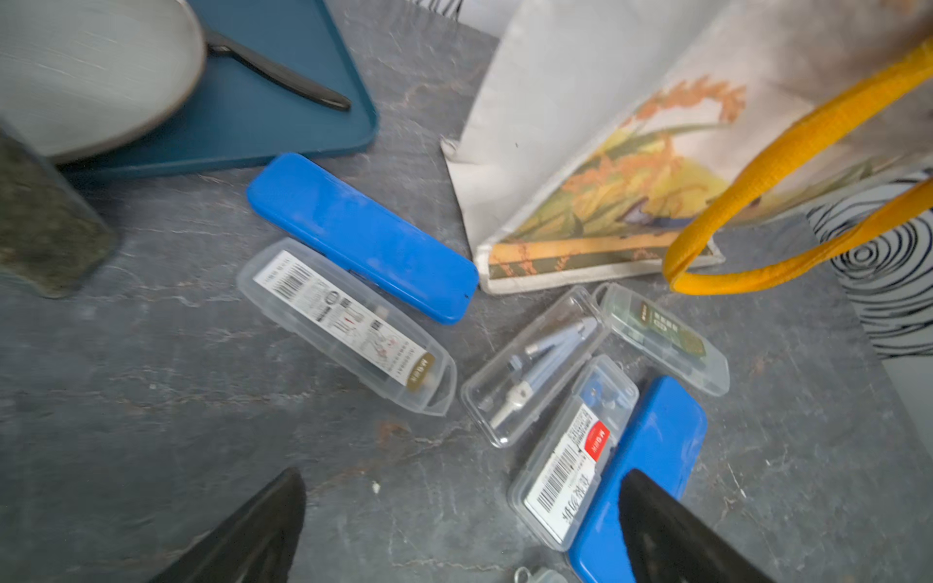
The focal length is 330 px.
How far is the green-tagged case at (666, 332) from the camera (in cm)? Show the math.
Real size ≈ 4.5 cm
Edge pixels: (649, 357), (678, 318)
Apparent size = sqrt((678 - 649)^2 + (357 - 318)^2) = 49 px
Depth = focal length * real size / apparent size = 330 * 4.5 / 49 = 30.3 cm
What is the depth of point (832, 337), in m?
0.408
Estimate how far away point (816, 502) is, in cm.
29.3
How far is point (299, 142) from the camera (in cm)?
24.7
